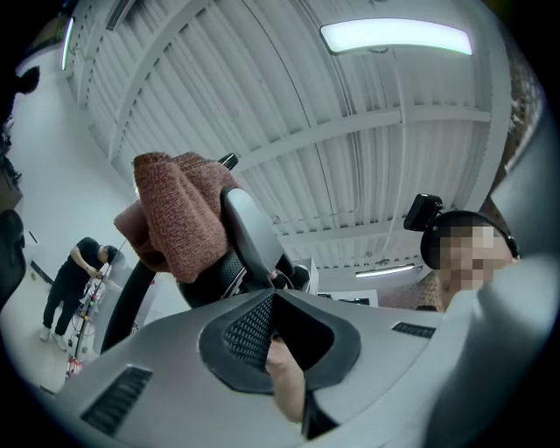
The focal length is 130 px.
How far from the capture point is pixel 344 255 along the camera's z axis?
8.220 ft

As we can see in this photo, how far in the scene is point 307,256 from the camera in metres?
2.797

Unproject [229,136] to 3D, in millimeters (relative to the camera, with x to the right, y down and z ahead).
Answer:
(-502, -914, 1226)

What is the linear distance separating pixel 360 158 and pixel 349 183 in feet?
1.007

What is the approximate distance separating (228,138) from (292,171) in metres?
0.794

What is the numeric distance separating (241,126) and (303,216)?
1390mm

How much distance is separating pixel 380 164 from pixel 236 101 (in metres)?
1.539

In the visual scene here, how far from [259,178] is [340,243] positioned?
1.759 metres

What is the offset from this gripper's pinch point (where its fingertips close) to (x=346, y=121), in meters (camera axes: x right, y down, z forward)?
(0.555, -0.877, 0.736)

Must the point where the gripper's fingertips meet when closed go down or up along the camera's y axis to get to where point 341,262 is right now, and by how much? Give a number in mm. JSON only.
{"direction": "down", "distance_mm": 838}

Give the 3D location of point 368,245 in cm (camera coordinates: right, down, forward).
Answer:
(167.9, 42.3, 211.0)

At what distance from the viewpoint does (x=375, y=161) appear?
3.568 ft

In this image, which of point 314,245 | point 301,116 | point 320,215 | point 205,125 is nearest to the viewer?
point 301,116

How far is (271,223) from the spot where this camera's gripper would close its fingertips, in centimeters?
208.0

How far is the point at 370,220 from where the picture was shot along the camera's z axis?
1.676 metres

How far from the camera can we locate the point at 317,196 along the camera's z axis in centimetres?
159.7

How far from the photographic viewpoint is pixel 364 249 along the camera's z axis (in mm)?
2225

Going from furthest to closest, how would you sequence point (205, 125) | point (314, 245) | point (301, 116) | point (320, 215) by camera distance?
1. point (314, 245)
2. point (320, 215)
3. point (205, 125)
4. point (301, 116)

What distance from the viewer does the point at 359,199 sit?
148.2cm

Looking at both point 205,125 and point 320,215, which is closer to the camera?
point 205,125

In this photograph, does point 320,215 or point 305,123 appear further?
point 320,215

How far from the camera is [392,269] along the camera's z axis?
2201 millimetres

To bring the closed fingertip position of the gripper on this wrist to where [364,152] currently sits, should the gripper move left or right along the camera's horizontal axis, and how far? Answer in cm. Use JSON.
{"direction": "right", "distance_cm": 84.6}

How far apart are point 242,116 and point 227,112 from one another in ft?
0.542

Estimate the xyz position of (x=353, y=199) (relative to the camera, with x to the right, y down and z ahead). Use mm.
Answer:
(947, -289, 1496)

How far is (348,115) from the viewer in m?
0.862

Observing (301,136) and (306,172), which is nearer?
(301,136)
